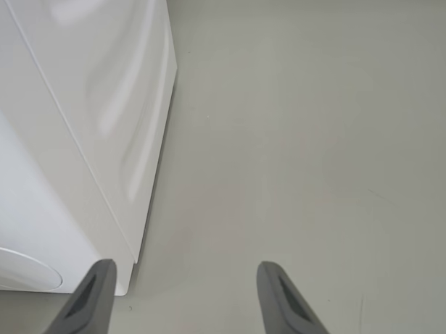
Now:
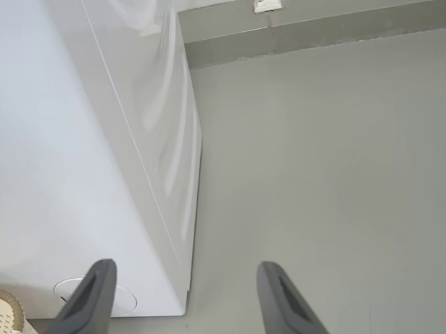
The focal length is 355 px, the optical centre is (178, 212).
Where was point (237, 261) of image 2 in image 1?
[202, 231]
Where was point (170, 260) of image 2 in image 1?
[102, 229]
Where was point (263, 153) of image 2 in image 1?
[249, 97]
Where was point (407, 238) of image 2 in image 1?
[420, 215]
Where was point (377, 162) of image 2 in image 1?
[388, 117]
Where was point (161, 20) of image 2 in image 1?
out of view
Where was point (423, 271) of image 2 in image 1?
[436, 260]
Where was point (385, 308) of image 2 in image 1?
[384, 305]
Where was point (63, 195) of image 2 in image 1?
out of view
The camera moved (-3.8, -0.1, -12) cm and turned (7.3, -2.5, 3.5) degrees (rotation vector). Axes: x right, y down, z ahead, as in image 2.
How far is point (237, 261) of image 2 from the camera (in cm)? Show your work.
Same point in image 1: (202, 231)
Lens distortion: small
Corrected for the turn = (202, 231) rotated by (-7.3, 2.5, -3.5) degrees = (221, 275)
Parallax in x = 221 - 237 = -16 px
Pixels from centre = 221 - 178 = 43 px
Depth = (focal length * move right - pixels from centre * move ahead) / parallax = (355 * (-3.8) - 43 * (-12)) / (-16) = (-1349 - (-516)) / (-16) = -833 / (-16) = 52.1 cm
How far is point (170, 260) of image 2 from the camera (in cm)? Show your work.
Same point in image 1: (102, 229)
Lens distortion: small
Corrected for the turn = (102, 229) rotated by (-7.3, 2.5, -3.5) degrees = (120, 279)
Parallax in x = 120 - 170 = -50 px
Pixels from centre = 120 - 178 = -58 px
Depth = (focal length * move right - pixels from centre * move ahead) / parallax = (355 * (-3.8) - (-58) * (-12)) / (-50) = (-1349 - 696) / (-50) = -2045 / (-50) = 40.9 cm
